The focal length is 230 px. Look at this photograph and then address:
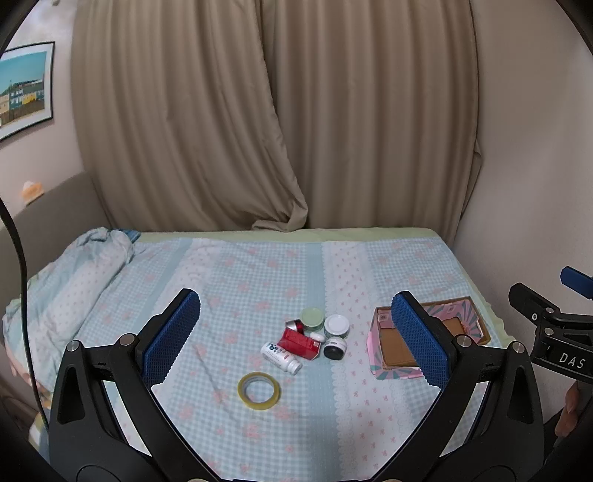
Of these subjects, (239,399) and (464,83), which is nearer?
(239,399)

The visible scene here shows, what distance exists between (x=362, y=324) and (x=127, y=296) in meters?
0.90

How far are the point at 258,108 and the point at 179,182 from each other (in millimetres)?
442

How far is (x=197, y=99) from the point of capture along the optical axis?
629 mm

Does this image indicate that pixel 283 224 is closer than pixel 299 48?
No

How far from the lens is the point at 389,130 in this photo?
0.77 m

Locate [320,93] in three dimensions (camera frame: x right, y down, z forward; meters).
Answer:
(0.080, -0.481, 0.667)

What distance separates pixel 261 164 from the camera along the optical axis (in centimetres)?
80.1

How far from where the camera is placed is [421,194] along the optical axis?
930mm

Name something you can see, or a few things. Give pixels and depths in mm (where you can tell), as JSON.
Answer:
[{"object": "yellow tape roll", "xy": [258, 390], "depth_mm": 471}, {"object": "red box", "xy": [300, 343], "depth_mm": 521}, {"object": "white-lidded jar", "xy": [337, 326], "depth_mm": 596}, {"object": "dark jar", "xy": [334, 347], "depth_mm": 521}, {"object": "bunched blanket", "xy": [67, 281]}, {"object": "white bottle", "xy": [280, 358], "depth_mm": 521}]

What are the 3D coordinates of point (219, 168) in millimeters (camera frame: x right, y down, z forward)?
(-291, -256, 806)

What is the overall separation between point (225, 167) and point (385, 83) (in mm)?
678

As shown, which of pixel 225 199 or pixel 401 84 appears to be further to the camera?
pixel 225 199

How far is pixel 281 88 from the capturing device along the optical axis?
0.65m

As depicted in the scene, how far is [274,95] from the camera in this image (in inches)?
27.08

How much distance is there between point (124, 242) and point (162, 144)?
1.792 feet

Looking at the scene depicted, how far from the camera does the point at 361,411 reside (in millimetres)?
407

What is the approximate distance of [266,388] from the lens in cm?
48.0
